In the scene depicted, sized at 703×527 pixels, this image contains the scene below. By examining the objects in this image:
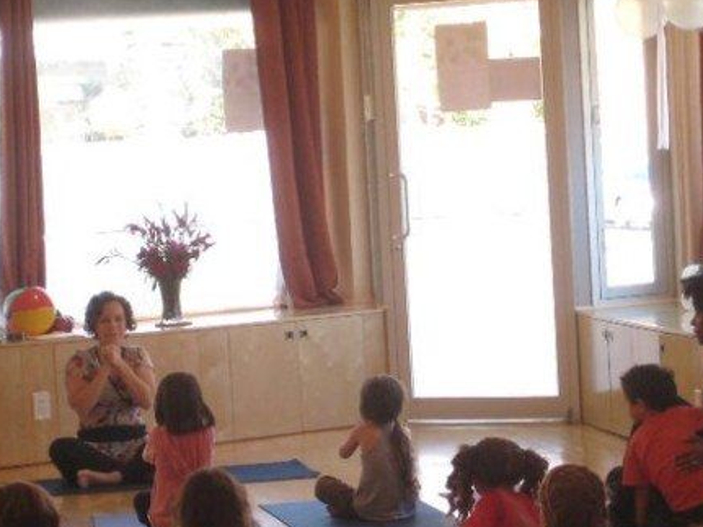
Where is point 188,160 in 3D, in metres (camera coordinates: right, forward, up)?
(-0.91, 9.70, 0.58)

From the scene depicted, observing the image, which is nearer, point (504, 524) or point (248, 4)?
point (504, 524)

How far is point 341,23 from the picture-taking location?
376 inches

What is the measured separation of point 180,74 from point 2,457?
2384 millimetres

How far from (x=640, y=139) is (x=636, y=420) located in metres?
2.99

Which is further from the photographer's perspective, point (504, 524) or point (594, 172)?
point (594, 172)

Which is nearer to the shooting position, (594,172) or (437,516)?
(437,516)

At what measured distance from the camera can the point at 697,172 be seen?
9309mm

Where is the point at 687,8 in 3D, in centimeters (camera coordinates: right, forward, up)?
(139, 710, 105)

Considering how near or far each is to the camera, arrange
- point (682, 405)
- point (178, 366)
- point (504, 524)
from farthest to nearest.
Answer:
point (178, 366) > point (682, 405) > point (504, 524)

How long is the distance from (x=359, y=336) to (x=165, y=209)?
131 cm

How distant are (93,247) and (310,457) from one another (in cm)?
188

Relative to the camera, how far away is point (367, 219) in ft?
31.7

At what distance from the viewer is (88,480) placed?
8.05m

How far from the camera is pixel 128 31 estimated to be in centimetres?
953

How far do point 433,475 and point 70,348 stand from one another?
6.65 ft

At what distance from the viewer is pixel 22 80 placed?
9088 mm

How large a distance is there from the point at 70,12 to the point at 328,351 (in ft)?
7.55

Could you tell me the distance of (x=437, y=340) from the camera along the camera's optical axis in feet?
31.0

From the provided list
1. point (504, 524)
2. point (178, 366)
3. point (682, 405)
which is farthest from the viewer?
point (178, 366)

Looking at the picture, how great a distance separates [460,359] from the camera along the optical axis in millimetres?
9423

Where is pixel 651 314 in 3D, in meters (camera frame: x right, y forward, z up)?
(1.54, 8.81, -0.26)

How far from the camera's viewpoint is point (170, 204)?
964 centimetres
